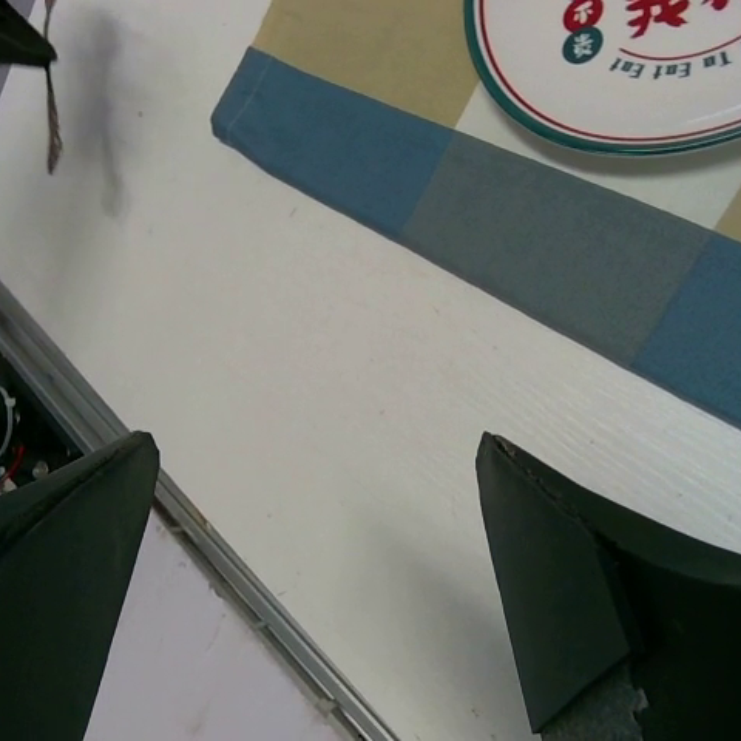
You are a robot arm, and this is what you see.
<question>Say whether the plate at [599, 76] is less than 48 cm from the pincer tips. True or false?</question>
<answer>True</answer>
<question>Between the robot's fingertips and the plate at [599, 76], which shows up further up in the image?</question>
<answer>The plate at [599, 76]</answer>
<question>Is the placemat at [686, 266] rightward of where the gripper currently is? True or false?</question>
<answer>True</answer>
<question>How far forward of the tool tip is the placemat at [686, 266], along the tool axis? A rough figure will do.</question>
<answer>Around 12 cm</answer>
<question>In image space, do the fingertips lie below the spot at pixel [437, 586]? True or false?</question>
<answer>False</answer>
